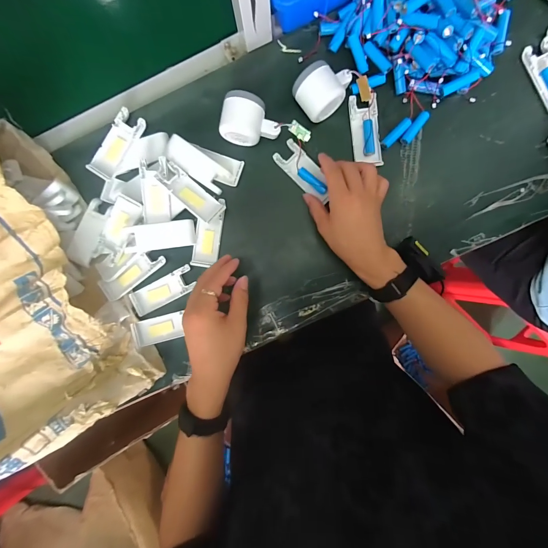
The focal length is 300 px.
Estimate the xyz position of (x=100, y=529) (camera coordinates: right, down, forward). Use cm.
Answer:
(-76.9, 113.4, 131.4)

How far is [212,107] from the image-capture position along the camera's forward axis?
470 mm

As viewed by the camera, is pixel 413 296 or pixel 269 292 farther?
pixel 269 292

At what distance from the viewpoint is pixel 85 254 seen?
1.476ft

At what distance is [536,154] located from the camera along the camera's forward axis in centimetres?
43.7

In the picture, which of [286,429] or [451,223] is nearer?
[286,429]

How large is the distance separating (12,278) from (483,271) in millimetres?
905

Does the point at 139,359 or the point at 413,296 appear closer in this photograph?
the point at 413,296

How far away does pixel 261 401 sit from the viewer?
484 millimetres

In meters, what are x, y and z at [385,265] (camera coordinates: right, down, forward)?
(0.143, -0.011, 0.381)

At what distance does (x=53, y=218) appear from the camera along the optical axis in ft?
1.445

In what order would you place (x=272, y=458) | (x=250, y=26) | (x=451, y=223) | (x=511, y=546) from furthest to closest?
1. (x=451, y=223)
2. (x=250, y=26)
3. (x=272, y=458)
4. (x=511, y=546)

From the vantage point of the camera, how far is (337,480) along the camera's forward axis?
0.276 metres

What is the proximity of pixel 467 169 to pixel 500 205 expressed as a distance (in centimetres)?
7.3

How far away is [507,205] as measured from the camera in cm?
44.0

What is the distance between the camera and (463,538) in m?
0.218

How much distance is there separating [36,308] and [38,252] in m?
0.081

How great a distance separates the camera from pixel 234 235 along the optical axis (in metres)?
0.463

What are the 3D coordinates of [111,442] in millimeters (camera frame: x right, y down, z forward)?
(-506, 523, 921)

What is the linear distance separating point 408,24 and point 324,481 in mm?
545

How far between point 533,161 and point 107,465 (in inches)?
61.06

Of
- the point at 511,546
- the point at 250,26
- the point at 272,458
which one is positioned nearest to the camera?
the point at 511,546

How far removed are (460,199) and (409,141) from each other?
116 mm
